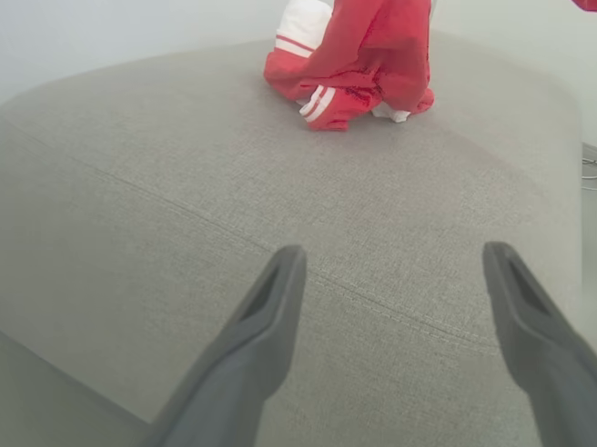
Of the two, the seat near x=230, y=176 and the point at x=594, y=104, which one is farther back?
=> the point at x=594, y=104
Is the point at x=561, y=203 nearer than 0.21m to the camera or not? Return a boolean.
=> false
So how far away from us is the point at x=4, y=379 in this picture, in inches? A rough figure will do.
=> 24in
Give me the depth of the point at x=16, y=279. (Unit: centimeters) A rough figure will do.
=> 44cm
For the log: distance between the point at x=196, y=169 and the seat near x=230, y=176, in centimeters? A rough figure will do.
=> 3cm
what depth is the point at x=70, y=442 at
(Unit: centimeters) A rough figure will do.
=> 54cm
